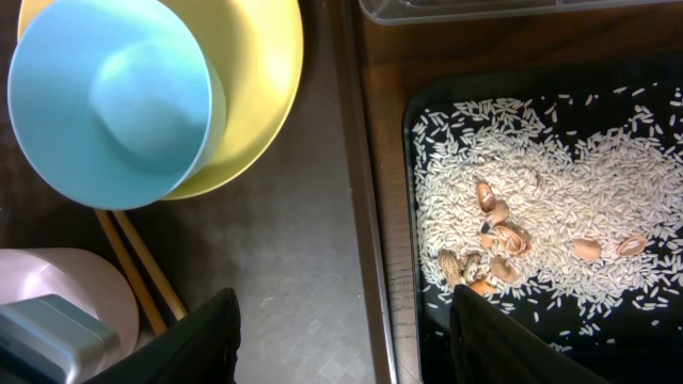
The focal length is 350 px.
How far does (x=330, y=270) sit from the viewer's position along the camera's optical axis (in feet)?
0.767

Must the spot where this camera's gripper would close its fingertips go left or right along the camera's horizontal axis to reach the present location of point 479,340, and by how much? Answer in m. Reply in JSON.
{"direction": "right", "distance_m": 0.031}

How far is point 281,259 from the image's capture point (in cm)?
23.7

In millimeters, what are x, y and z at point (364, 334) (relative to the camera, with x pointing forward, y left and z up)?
(235, -18, -98)

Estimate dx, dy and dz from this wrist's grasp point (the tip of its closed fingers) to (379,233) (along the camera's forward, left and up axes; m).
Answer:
(0.133, -0.027, 0.007)

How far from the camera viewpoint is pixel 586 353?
221 mm

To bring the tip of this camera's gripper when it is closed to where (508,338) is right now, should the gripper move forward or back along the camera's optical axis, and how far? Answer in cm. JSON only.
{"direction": "back", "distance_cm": 3.0}

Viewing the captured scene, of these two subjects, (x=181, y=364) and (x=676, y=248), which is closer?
(x=181, y=364)

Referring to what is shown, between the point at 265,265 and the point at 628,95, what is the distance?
0.251 m

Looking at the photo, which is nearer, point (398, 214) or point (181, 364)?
point (181, 364)

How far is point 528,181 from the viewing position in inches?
8.38

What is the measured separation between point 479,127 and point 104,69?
24.9 cm

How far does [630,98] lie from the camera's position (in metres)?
0.205

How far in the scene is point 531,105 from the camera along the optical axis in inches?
8.32

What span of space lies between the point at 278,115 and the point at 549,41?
0.171m

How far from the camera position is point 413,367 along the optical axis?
23.3 cm

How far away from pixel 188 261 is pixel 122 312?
0.050 metres

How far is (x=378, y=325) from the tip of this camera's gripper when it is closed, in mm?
152

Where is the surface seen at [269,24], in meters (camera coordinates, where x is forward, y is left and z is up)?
(0.216, 0.043, 0.104)

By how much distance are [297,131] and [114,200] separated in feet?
0.379

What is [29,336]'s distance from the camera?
163 millimetres

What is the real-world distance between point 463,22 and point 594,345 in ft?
0.725

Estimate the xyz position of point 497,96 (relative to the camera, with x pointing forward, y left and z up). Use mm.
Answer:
(213, -99, 58)

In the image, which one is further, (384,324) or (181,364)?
(384,324)

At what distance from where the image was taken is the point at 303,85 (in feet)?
0.739
